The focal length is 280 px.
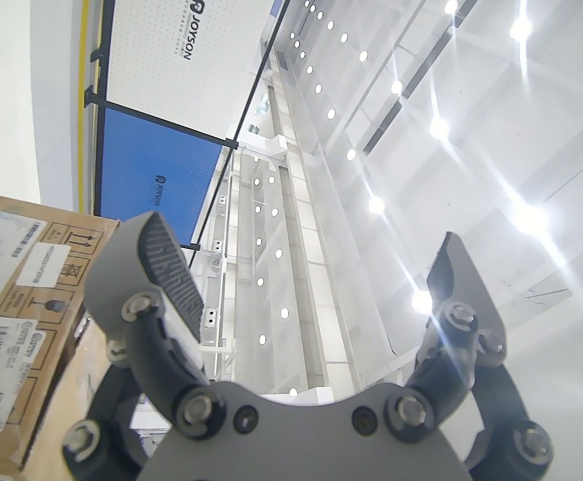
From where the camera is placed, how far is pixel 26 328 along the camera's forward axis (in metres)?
0.226

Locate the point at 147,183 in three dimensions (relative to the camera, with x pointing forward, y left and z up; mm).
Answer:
(2689, 1378, 550)

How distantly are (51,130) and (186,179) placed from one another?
3.596 ft

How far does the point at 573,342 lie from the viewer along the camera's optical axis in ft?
14.111

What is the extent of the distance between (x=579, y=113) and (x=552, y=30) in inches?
77.83

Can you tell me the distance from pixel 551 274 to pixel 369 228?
504.3 centimetres

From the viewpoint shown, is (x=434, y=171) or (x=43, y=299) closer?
(x=43, y=299)

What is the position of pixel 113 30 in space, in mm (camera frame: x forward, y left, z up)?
(1788, 1214, 1413)

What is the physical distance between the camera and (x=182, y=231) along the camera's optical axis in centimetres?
319.3

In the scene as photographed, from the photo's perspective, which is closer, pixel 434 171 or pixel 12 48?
pixel 12 48

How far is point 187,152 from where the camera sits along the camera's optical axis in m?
2.496

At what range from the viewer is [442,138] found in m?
7.225

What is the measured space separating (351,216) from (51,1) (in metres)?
9.451

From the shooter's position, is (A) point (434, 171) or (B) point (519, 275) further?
(A) point (434, 171)

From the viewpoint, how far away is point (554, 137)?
4.943 metres

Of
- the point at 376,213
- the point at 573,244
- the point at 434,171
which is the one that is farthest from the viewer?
the point at 376,213

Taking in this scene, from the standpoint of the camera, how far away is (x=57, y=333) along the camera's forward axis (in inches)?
9.17

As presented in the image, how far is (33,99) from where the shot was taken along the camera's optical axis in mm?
1457

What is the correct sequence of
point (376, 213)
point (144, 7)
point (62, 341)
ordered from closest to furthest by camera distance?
point (62, 341) → point (144, 7) → point (376, 213)

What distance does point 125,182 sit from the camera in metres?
2.658

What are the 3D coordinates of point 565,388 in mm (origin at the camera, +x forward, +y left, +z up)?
(4331, -4586, -2525)

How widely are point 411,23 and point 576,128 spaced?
6455 mm

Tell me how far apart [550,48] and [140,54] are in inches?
297.56
